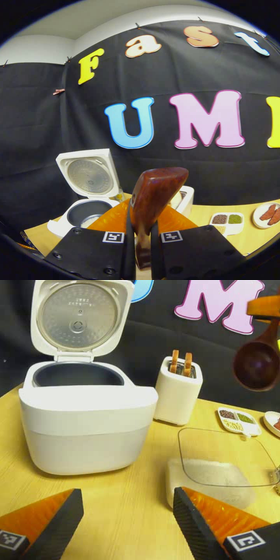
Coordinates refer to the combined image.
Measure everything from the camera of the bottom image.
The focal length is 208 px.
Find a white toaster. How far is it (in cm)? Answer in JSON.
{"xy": [178, 390], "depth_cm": 53.2}
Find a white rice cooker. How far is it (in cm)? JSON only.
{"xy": [85, 426], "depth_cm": 29.0}
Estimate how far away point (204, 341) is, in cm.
74.9
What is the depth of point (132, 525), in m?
0.281
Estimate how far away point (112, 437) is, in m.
0.317
